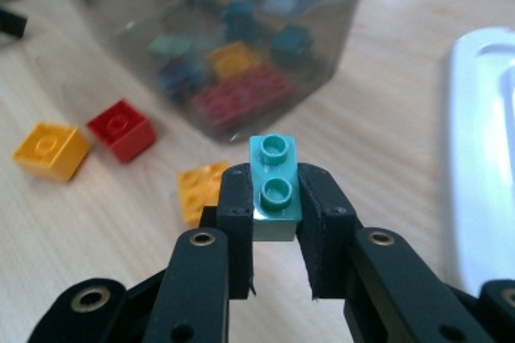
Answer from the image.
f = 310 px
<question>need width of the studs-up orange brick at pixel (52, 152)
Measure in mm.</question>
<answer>Roughly 38 mm.</answer>
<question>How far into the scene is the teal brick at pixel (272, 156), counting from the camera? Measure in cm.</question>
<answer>I'd estimate 10.2 cm.</answer>
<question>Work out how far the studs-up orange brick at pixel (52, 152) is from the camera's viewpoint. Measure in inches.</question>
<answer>Its depth is about 7.7 in.</answer>
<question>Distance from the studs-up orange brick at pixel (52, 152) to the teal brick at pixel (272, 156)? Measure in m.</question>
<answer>Looks like 0.161 m.</answer>
